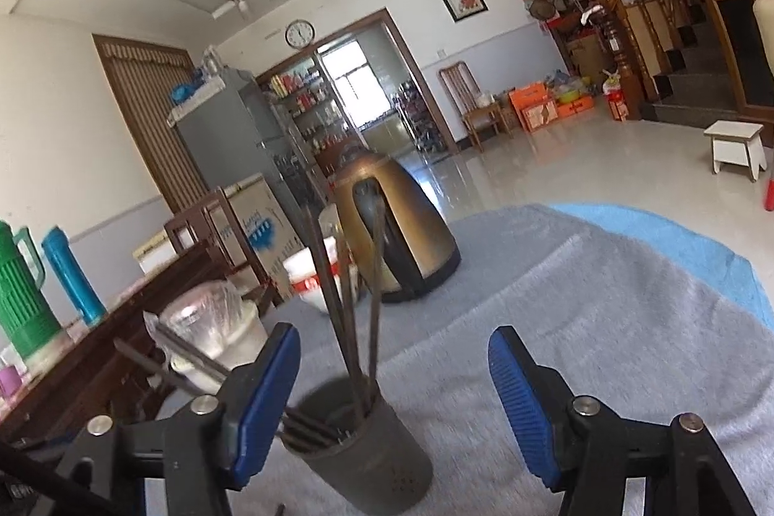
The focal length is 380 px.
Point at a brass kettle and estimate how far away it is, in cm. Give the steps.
Location: (422, 258)
Edges: (347, 152), (429, 292)
Span in pixels = √((429 - 347)² + (292 - 152)²) = 162 px
Real span ≈ 23.6 cm
Depth = focal length · real span / span in pixels = 380 · 23.6 / 162 = 55.4 cm
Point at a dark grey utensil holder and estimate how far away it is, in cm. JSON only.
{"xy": [381, 470], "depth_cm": 22.2}
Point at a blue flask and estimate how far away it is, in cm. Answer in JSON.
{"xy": [92, 308], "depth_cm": 63.7}
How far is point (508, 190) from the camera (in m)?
2.644
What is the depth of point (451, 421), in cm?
30.8
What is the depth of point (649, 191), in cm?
159.9
